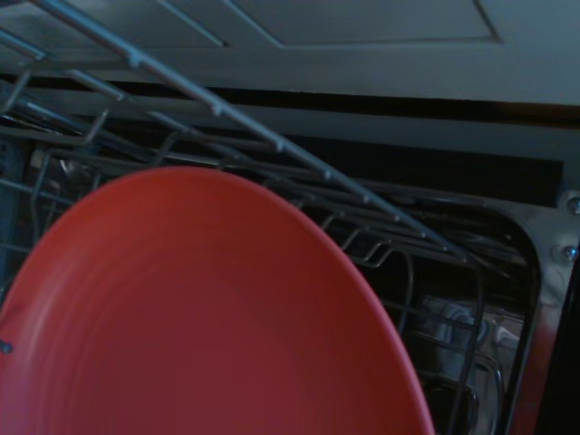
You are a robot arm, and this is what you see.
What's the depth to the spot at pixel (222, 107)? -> Maybe 16.7 cm.
